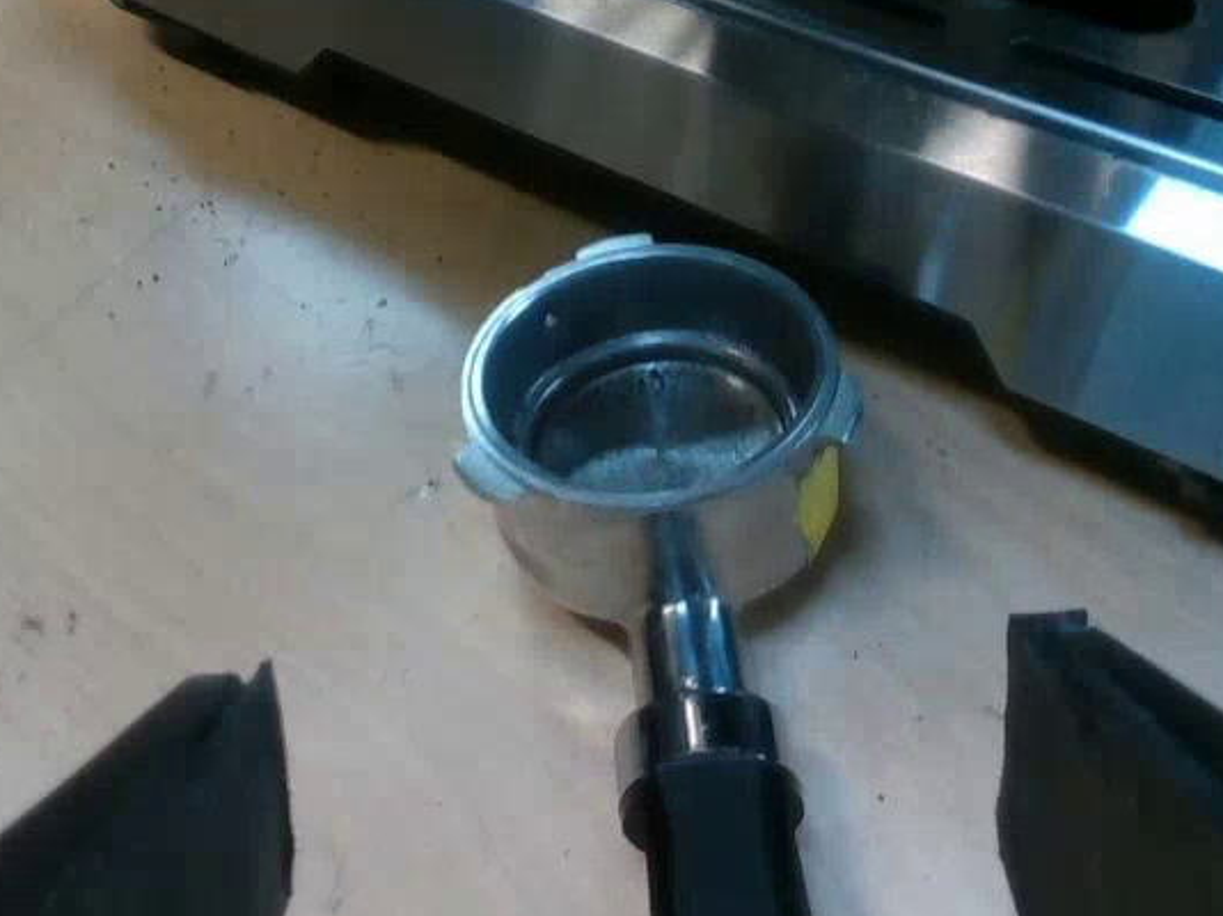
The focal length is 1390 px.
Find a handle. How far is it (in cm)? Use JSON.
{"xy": [722, 811], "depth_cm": 18.7}
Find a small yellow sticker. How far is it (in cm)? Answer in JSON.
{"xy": [821, 482], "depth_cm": 21.4}
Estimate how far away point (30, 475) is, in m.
0.262
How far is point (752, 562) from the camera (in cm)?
21.3
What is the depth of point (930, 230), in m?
0.236
